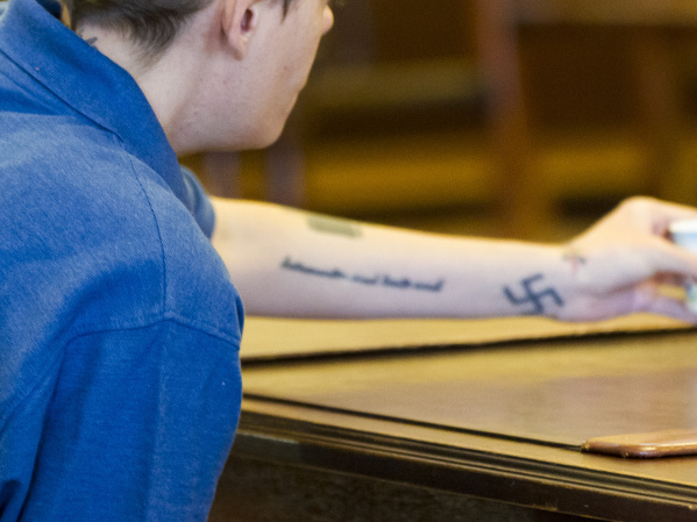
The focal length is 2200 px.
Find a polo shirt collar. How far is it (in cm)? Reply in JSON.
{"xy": [82, 77], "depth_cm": 136.9}
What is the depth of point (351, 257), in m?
1.69
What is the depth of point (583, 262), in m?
1.65
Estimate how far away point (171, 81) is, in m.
1.44
